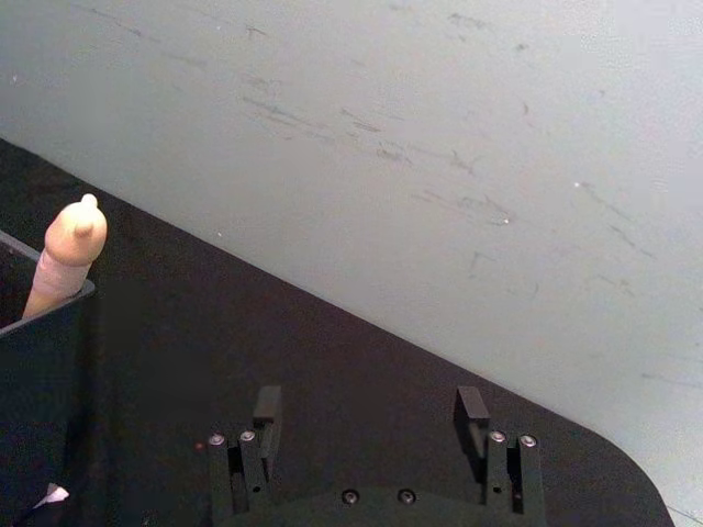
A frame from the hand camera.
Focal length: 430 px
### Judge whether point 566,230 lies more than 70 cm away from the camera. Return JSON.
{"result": false}

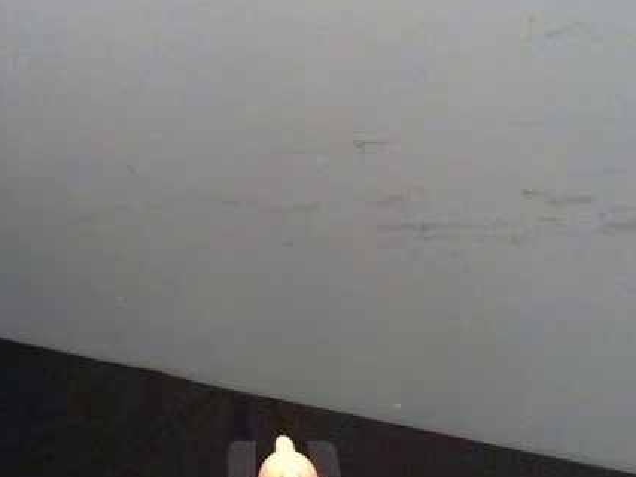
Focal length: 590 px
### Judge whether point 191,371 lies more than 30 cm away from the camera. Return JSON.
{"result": true}

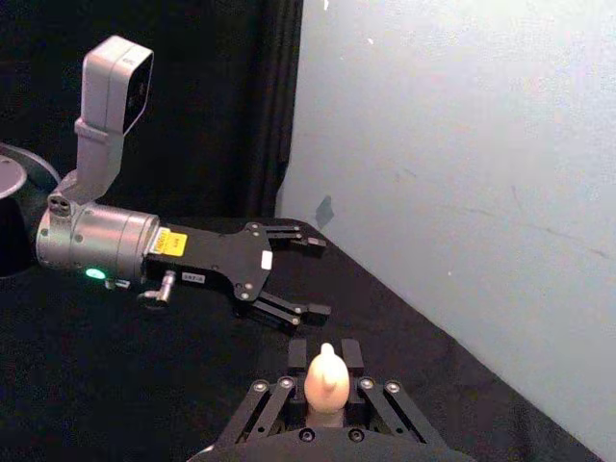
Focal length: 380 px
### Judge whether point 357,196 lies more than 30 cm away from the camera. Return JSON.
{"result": true}

